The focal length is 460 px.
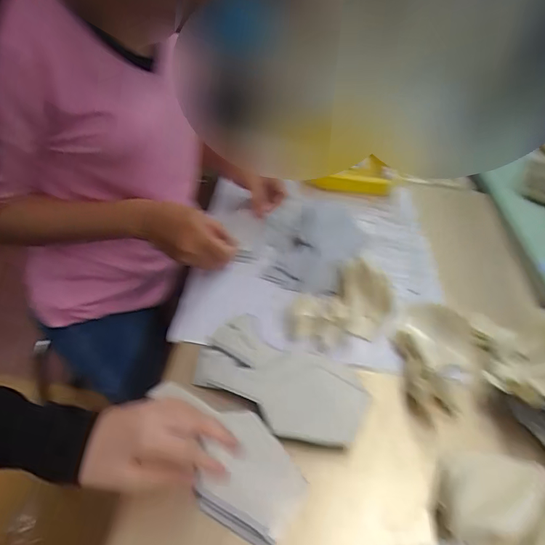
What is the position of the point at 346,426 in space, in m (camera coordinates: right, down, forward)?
(0.080, 0.165, 0.495)

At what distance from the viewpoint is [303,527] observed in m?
0.421

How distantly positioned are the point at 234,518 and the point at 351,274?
0.361 metres

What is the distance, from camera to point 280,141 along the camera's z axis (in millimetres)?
1179

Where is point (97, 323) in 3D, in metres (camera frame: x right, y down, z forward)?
(-0.276, 0.081, 0.728)

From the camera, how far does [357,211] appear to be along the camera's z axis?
840 mm

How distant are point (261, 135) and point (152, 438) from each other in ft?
3.026

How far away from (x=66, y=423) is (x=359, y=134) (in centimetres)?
80.7

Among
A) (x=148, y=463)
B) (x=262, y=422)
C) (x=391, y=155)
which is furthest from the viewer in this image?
(x=391, y=155)

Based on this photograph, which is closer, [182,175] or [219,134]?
[182,175]

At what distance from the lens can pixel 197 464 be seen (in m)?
0.395

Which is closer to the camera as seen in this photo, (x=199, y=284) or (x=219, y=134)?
(x=199, y=284)

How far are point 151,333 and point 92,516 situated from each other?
569mm

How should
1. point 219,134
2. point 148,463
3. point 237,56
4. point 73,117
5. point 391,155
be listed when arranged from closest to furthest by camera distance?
point 148,463, point 73,117, point 237,56, point 391,155, point 219,134

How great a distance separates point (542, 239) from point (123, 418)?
78.3 centimetres

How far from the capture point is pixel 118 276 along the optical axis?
2.371ft

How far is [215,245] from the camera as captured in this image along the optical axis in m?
0.623

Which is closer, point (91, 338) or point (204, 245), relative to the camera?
point (204, 245)

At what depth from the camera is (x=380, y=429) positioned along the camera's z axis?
1.666 feet

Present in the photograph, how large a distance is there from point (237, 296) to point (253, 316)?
0.052 m

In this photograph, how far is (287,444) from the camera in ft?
1.559

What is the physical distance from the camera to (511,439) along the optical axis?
0.544 metres

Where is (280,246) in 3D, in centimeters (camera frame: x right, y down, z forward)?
(1.2, -4.0, 72.2)
